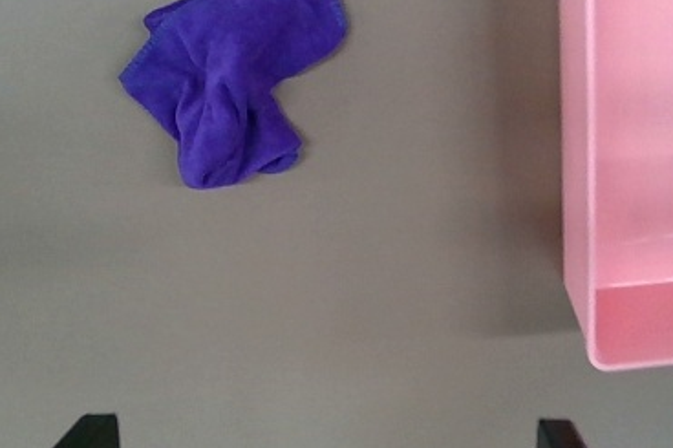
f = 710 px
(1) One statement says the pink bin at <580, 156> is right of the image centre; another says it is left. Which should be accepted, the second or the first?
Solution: the first
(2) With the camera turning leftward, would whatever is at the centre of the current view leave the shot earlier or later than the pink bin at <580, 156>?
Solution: later
